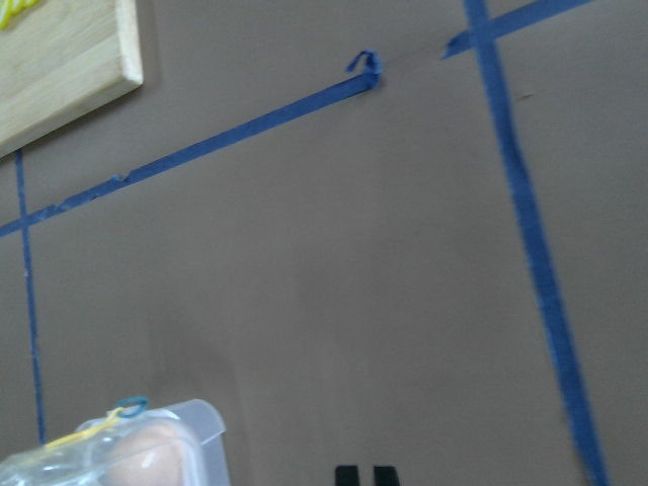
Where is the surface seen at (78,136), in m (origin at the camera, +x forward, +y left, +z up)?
(0.376, 0.198, 0.085)

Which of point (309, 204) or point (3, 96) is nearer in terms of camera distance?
point (309, 204)

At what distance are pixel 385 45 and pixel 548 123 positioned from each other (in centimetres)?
9.5

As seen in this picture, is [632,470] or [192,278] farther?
[192,278]

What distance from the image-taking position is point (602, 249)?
0.201m

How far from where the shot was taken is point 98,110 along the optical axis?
0.365m

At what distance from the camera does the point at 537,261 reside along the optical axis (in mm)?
213

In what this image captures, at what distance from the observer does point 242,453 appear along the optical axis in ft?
0.941

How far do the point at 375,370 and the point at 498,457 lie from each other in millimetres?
70

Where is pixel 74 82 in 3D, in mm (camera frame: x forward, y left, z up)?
(355, 191, 121)

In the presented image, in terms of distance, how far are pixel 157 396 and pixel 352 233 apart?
0.184 metres

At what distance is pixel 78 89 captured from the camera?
0.353 meters

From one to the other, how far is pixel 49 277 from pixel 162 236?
134 mm

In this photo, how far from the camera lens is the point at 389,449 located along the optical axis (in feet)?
0.795

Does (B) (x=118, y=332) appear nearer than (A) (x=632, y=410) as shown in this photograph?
No

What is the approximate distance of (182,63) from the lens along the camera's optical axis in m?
0.324

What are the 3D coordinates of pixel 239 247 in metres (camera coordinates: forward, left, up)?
(0.295, 0.054, -0.004)

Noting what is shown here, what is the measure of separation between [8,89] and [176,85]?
0.184 metres

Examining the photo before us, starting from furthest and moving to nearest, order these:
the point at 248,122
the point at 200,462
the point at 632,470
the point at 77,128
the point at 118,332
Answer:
the point at 77,128
the point at 118,332
the point at 248,122
the point at 200,462
the point at 632,470

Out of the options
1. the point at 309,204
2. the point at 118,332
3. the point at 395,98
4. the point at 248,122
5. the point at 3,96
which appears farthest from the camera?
the point at 3,96

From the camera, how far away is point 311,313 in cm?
26.8

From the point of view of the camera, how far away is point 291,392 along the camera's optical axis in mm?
272

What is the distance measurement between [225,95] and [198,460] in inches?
8.48
